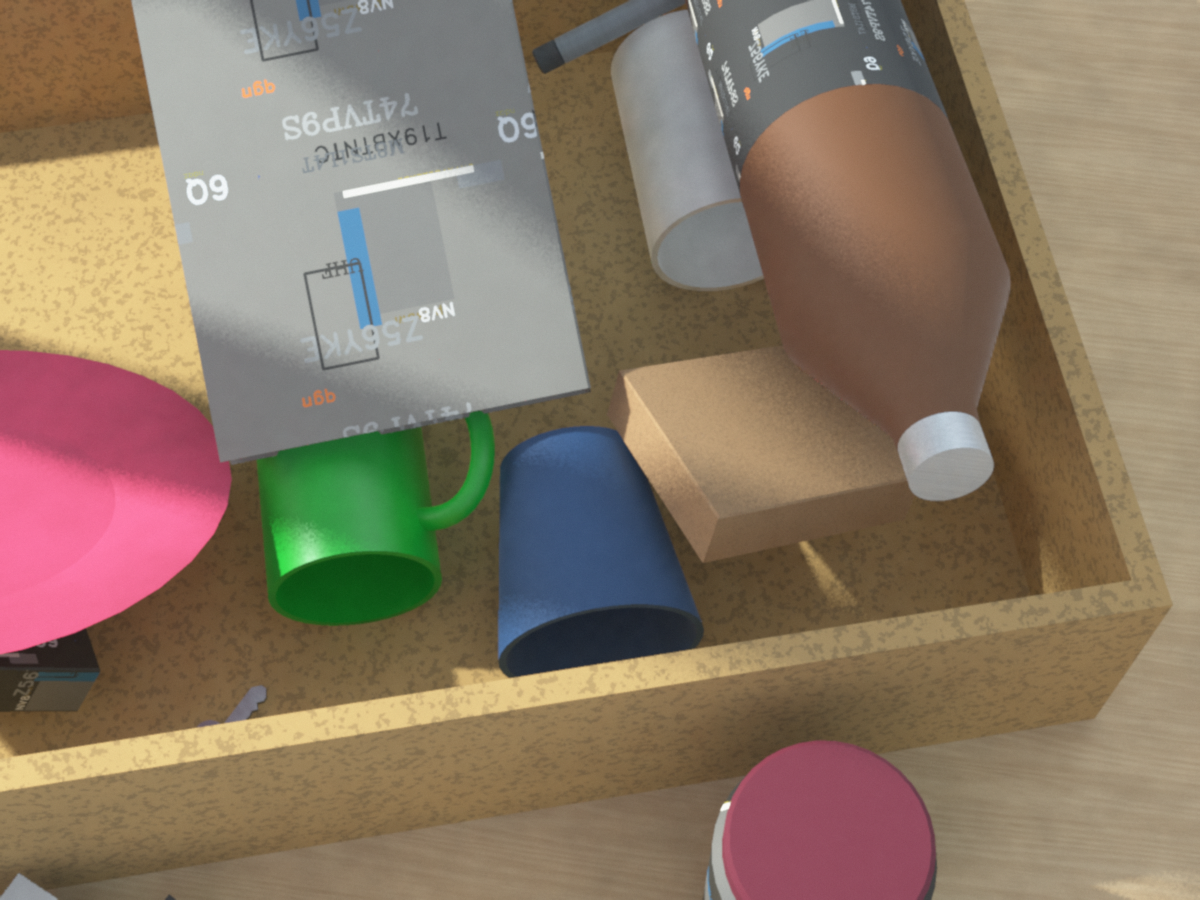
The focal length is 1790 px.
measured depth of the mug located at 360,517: 71.7 cm
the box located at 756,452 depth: 71.2 cm
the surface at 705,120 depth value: 80.8 cm
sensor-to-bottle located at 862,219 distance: 64.4 cm
